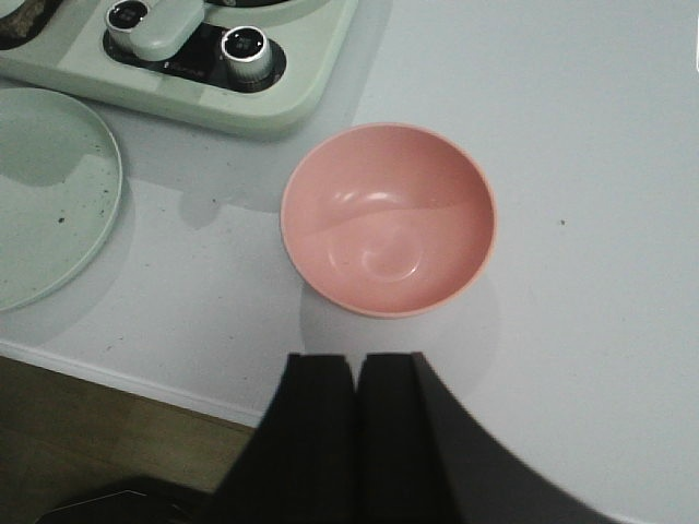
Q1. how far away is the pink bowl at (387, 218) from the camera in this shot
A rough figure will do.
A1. 39 centimetres.

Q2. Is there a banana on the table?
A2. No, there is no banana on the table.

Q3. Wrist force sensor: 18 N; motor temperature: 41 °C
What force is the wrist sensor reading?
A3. 18 N

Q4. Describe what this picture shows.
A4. A robot's dark gripper points towards a white table holding a pink bowl, a pale green plate and part of a pale green toy-like stove with knobs.

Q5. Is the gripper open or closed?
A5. The gripper looks closed, with its two dark fingers side by side.

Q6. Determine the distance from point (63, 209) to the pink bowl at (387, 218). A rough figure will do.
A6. 24 centimetres.

